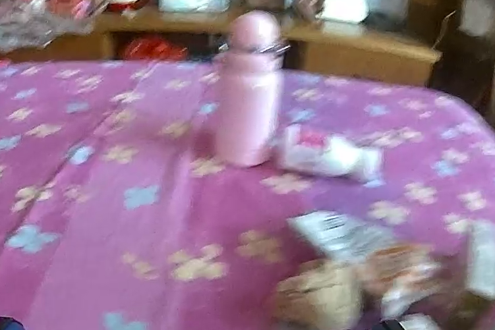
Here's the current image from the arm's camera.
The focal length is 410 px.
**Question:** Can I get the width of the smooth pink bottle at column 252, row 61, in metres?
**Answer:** 0.068 metres

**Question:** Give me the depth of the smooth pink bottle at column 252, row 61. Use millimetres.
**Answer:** 383 millimetres

